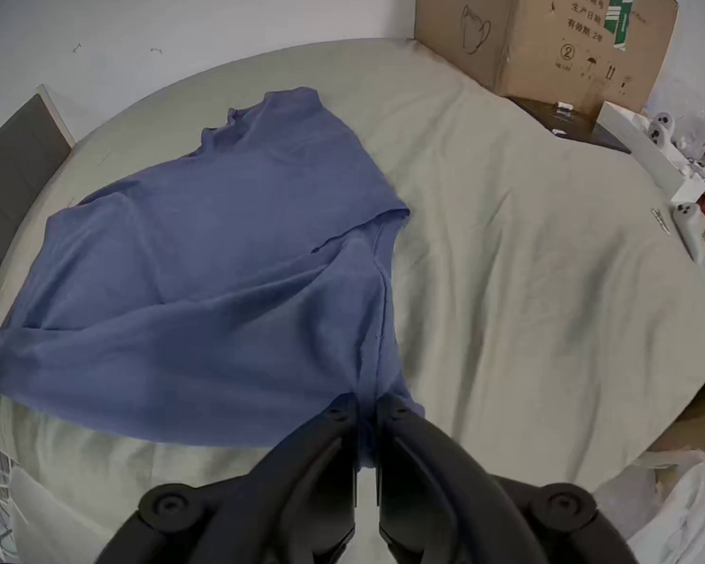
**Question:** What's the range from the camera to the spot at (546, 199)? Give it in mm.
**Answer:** 243 mm or so.

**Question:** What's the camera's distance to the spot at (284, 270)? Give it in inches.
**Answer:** Close to 8.3 in.

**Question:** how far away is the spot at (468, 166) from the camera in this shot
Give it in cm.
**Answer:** That's 27.2 cm.

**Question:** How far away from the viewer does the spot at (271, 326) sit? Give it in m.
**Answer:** That's 0.187 m.

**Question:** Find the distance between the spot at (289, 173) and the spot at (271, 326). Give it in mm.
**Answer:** Best guess: 168 mm.

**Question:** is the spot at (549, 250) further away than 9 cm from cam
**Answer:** yes

